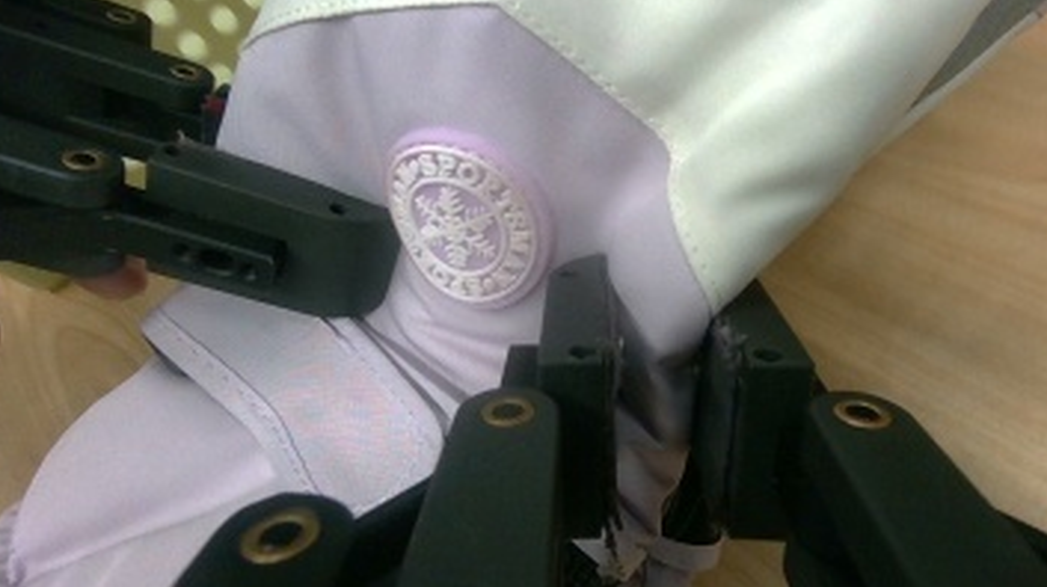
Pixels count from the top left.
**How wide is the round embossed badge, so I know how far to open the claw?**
About 2.5 centimeters.

